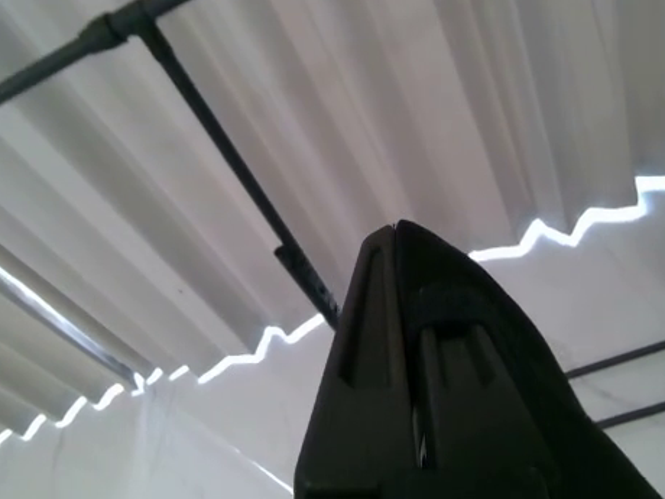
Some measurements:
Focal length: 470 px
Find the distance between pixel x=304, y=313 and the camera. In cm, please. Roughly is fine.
161
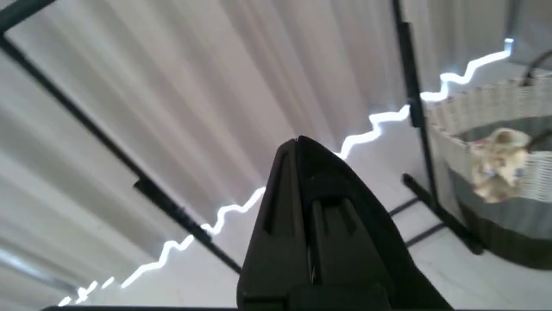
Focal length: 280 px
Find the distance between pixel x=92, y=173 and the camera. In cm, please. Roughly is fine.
116
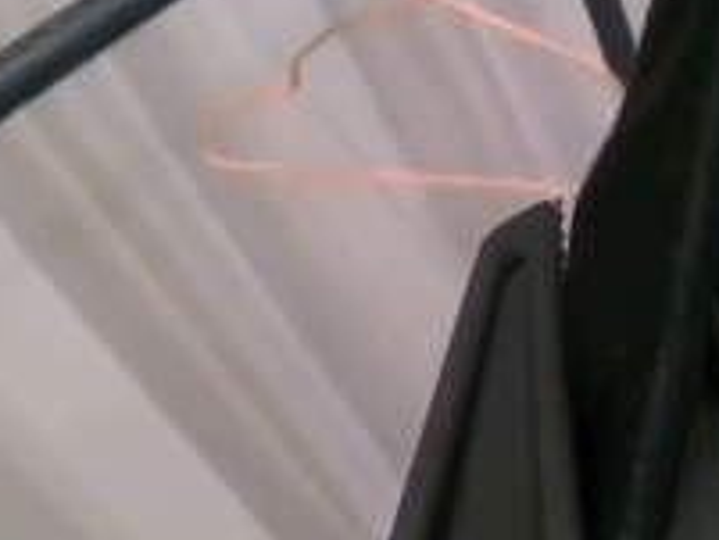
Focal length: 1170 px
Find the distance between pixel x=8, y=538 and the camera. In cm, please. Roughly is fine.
117
